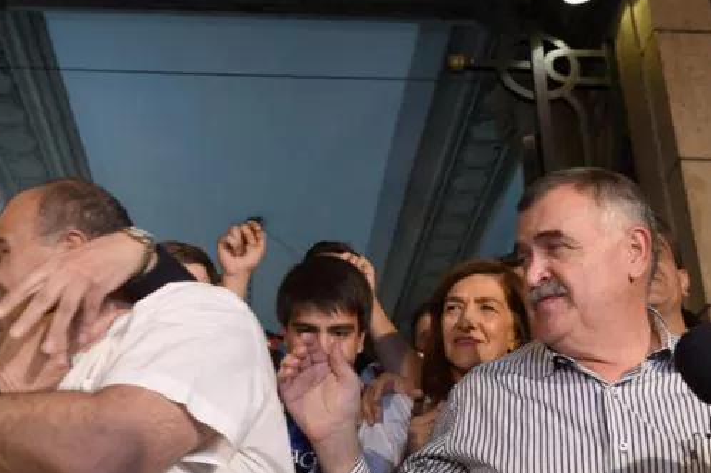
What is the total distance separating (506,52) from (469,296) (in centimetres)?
248

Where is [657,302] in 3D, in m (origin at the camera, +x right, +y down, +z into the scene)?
(0.84, 0.19, 2.56)

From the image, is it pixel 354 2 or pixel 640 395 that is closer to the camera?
pixel 640 395

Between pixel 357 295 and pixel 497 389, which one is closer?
pixel 497 389

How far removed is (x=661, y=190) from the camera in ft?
13.7

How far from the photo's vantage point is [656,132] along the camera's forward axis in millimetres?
4318

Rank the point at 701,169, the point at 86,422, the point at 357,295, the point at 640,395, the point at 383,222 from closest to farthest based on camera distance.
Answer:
the point at 86,422 → the point at 640,395 → the point at 357,295 → the point at 701,169 → the point at 383,222

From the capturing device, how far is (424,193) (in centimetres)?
1065

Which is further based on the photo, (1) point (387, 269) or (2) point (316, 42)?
(1) point (387, 269)

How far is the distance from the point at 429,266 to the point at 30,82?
5.34 metres

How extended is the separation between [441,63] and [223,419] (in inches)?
313

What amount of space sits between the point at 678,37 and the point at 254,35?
5170 mm

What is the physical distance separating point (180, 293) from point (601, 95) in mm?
4360

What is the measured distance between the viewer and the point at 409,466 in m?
1.99

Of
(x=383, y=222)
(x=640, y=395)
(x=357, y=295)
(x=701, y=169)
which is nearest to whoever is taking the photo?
(x=640, y=395)

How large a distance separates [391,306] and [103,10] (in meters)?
6.79

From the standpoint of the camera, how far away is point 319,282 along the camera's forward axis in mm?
2927

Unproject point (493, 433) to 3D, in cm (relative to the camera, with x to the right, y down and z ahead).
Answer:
(28, 41, 184)

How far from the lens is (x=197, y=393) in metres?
1.16

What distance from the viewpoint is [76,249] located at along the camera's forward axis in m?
1.39

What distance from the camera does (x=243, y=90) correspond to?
9520 millimetres

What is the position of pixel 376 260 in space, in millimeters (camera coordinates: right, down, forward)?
(264, 335, 12011)

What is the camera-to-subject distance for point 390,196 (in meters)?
10.9
